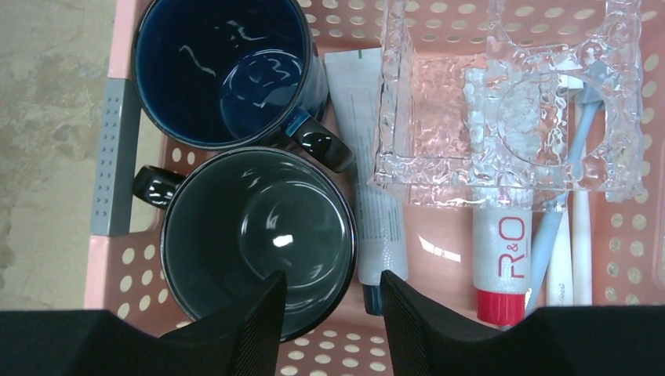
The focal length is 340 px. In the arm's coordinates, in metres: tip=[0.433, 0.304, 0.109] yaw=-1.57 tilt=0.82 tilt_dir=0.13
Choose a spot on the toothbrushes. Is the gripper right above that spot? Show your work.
Toothbrushes: at (581, 235)
Spot straight below the gripper: (335, 273)
Offset right in the picture: about 0.145 m
Offset up in the picture: about 0.014 m
Picture right, in the arm's axes = (cos(yaw), sin(yaw)) = (cos(-1.57), sin(-1.57)) = (0.001, -1.000)
Picture up, in the arm's axes = (-sin(yaw), cos(yaw)) = (1.000, 0.001)
Move = offset right * picture right + offset up * picture up = 0.145 * (0.001, -1.000) + 0.014 * (1.000, 0.001) = (0.014, -0.145) m
Target = tip + move = (0.433, 0.304) + (0.014, -0.145) = (0.447, 0.159) m
Length of the move = sqrt(0.014^2 + (-0.145)^2) = 0.146 m
Lined up (within 0.02 m)? 0.146 >= 0.02, so no
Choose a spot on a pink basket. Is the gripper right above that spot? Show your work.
Pink basket: at (100, 274)
Spot straight below the gripper: (335, 273)
Offset right in the picture: about -0.117 m
Offset up in the picture: about -0.003 m
Picture right, in the arm's axes = (cos(yaw), sin(yaw)) = (cos(-1.57), sin(-1.57)) = (0.001, -1.000)
Picture up, in the arm's axes = (-sin(yaw), cos(yaw)) = (1.000, 0.001)
Move = offset right * picture right + offset up * picture up = -0.117 * (0.001, -1.000) + (-0.003) * (1.000, 0.001) = (-0.003, 0.117) m
Target = tip + move = (0.433, 0.304) + (-0.003, 0.117) = (0.430, 0.421) m
Length of the move = sqrt((-0.003)^2 + 0.117^2) = 0.117 m
Lined up (within 0.02 m)? 0.117 >= 0.02, so no
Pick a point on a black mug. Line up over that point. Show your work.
Black mug: at (259, 226)
Spot straight below the gripper: (335, 273)
Offset right in the picture: about -0.060 m
Offset up in the picture: about 0.020 m
Picture right, in the arm's axes = (cos(yaw), sin(yaw)) = (cos(-1.57), sin(-1.57)) = (0.001, -1.000)
Picture up, in the arm's axes = (-sin(yaw), cos(yaw)) = (1.000, 0.001)
Move = offset right * picture right + offset up * picture up = -0.060 * (0.001, -1.000) + 0.020 * (1.000, 0.001) = (0.020, 0.060) m
Target = tip + move = (0.433, 0.304) + (0.020, 0.060) = (0.453, 0.364) m
Length of the move = sqrt(0.020^2 + 0.060^2) = 0.063 m
Lined up before moving (within 0.02 m)? 0.063 >= 0.02, so no
